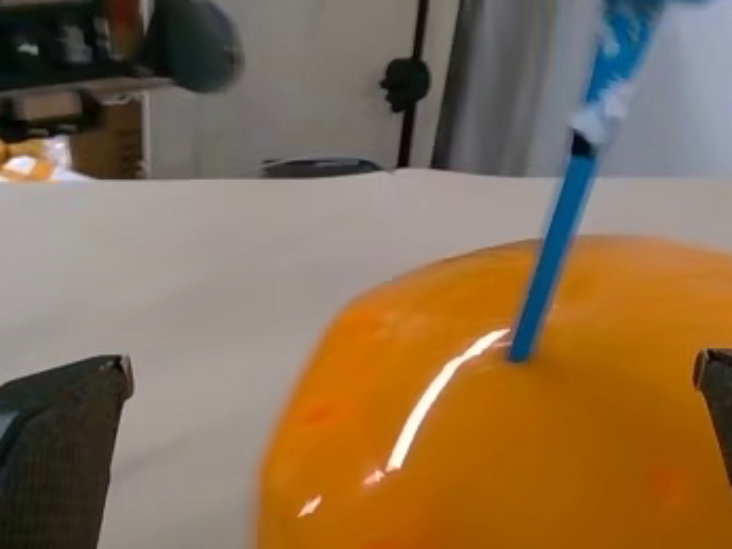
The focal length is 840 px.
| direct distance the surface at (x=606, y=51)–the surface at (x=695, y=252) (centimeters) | 7.9 |
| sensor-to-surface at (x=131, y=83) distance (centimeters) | 26.9 |
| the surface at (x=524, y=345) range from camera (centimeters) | 14.7 |
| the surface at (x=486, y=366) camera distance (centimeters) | 15.0 |
